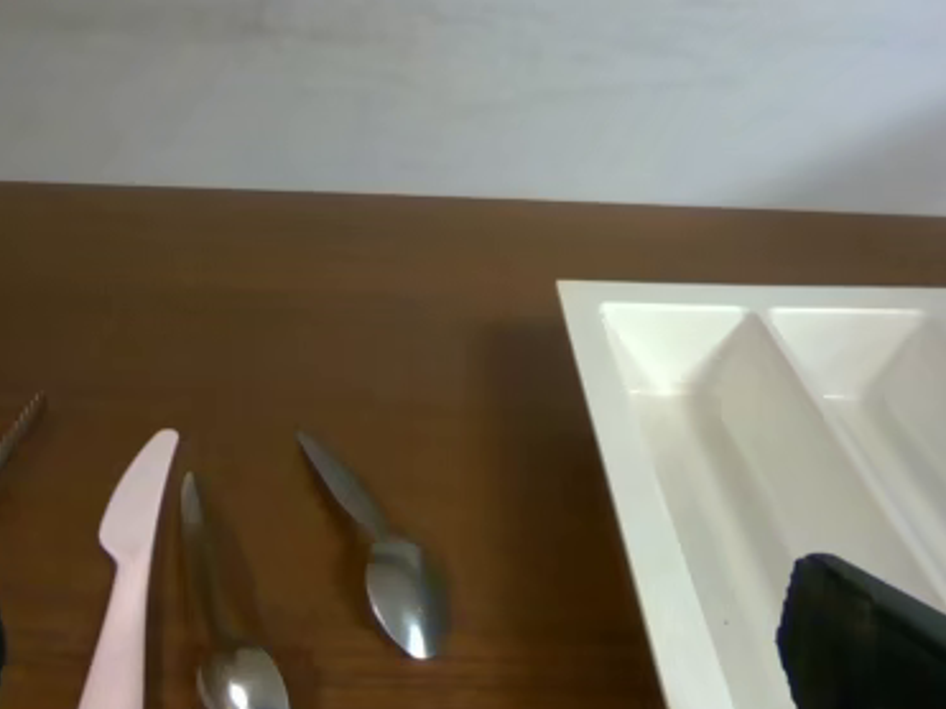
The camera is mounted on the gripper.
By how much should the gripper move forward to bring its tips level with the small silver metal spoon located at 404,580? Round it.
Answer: About 6 inches
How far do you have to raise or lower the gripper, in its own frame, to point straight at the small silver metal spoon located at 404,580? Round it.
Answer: Down: 5 inches
